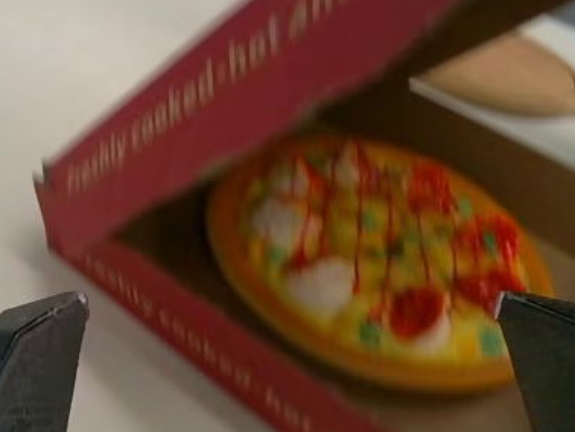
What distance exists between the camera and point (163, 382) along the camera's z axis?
21.2 centimetres

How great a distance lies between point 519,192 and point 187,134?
24.0cm

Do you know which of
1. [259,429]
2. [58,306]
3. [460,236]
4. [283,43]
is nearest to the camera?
[58,306]

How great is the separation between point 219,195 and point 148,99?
99 mm

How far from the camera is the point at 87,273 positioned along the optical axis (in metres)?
0.24

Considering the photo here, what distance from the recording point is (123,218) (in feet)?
0.68

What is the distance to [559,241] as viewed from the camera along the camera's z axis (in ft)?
1.15

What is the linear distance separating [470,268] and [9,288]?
203mm

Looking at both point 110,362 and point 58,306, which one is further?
point 110,362

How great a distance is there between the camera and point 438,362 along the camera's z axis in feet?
0.78

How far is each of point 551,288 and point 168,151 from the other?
0.20 m

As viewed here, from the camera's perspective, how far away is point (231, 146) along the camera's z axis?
172 mm

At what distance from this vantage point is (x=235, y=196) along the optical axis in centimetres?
28.0

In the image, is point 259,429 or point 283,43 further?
point 259,429

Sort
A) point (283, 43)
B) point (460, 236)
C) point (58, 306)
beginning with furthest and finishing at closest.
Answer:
point (460, 236)
point (283, 43)
point (58, 306)

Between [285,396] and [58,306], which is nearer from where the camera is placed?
[58,306]

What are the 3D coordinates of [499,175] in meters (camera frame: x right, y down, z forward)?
(0.122, -0.023, 0.359)

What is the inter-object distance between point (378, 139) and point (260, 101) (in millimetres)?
236

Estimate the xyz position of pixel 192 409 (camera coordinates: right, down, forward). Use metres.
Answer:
(-0.033, 0.068, 0.206)

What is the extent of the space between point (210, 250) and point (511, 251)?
5.80 inches

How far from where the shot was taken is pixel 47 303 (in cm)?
8.8

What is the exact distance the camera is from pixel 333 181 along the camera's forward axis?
0.31 m

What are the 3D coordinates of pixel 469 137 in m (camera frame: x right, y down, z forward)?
(0.105, -0.045, 0.362)
